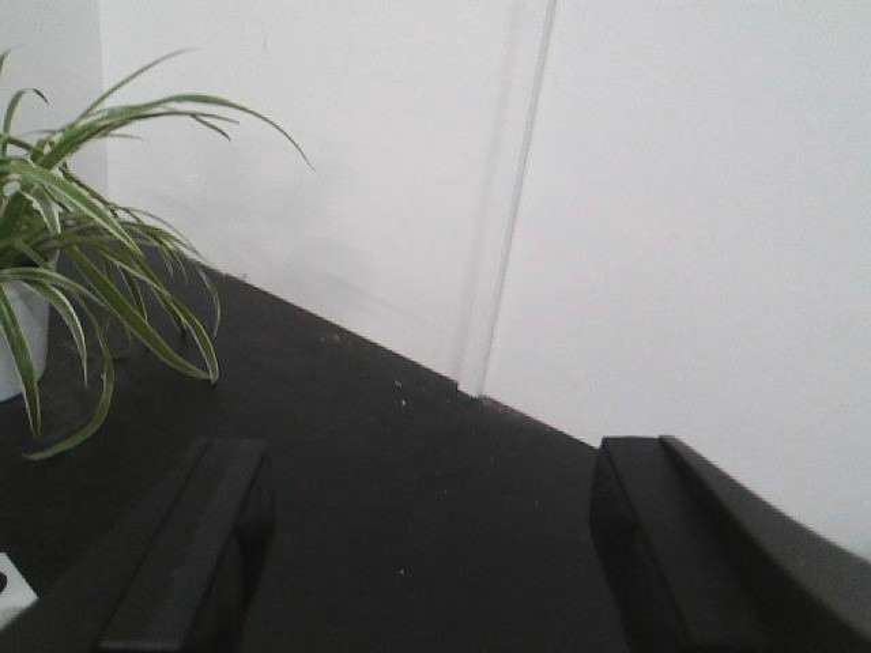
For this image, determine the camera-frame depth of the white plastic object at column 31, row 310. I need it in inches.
About 25.3 inches from the camera.
